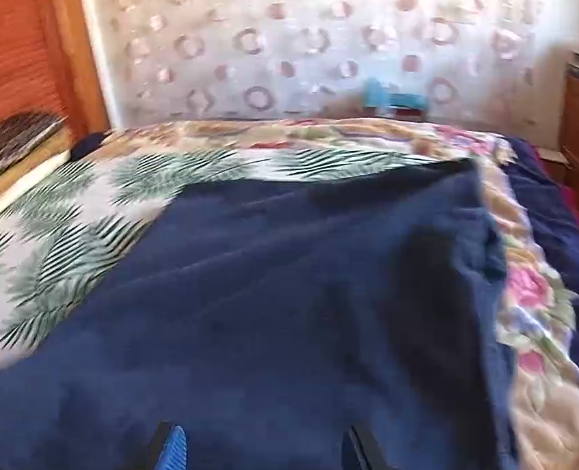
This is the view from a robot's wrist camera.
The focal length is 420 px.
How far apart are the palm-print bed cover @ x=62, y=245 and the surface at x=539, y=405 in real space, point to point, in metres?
~0.59m.
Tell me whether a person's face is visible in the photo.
No, there is no face visible.
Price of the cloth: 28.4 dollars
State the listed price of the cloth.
28.4 dollars
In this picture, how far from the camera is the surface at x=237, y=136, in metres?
~1.37m.
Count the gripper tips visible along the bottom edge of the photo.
Two gripper tips
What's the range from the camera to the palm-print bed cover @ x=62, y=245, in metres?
~0.35m.
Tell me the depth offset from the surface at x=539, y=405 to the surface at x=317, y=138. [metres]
~0.84m.
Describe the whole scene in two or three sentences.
A large dark blue cloth is spread over a surface covered with leaf-print and floral fabrics. Behind it is a pale backdrop patterned with circles, with a small light blue object in front of it. Two dark gripper tips show at the bottom edge.
